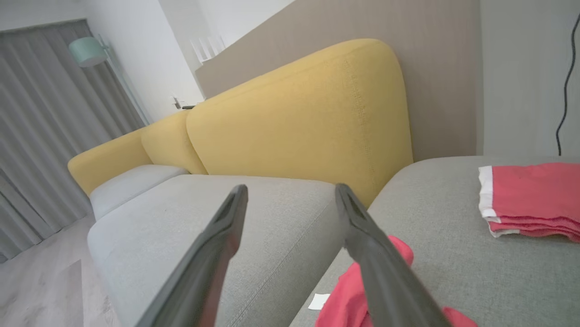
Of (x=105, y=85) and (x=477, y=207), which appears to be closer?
(x=477, y=207)

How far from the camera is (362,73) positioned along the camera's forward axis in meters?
0.54

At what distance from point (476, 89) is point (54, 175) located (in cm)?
359.3

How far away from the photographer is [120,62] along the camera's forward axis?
7.652ft

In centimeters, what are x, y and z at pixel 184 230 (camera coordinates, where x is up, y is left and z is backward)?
(-15.5, 29.0, -60.0)

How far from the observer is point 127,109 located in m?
2.78

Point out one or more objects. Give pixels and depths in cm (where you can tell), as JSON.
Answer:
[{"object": "pale floor lamp", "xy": [88, 50], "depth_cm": 207.4}, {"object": "black cable", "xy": [566, 91]}, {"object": "mustard-yellow backrest", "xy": [294, 114], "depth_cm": 67.0}]

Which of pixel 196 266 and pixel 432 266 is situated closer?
pixel 196 266

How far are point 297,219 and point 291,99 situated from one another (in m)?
0.35

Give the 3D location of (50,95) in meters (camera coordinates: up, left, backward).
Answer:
(0.858, 2.623, -2.268)

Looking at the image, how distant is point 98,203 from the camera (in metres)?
1.39

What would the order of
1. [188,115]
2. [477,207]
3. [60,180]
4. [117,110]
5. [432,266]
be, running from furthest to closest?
[117,110]
[60,180]
[188,115]
[477,207]
[432,266]

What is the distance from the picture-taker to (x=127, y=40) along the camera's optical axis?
192.9cm

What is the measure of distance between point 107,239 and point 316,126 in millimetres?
827

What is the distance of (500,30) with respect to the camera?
699mm

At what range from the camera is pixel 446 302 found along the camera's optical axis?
0.23 m

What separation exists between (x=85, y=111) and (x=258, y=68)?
8.652 ft

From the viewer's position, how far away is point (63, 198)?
7.838 ft
